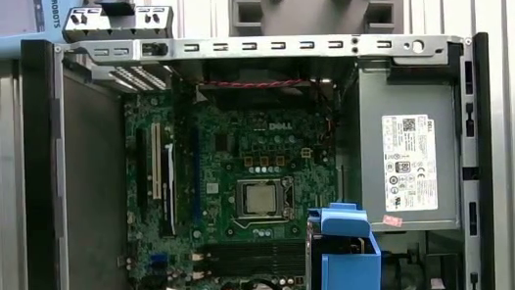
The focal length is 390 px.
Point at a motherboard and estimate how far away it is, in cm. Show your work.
Pixel: (227, 175)
Edge pixels: (127, 192), (336, 188)
Size in pixels = sqrt((336 - 127)^2 + (192 - 188)^2) = 209 px
True size ≈ 24.2 cm
Distance from the camera = focal length * true size / size in pixels = 390 * 24.2 / 209 = 45.2 cm
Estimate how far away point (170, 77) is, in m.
0.377
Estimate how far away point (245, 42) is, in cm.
29.4
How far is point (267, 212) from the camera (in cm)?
44.3
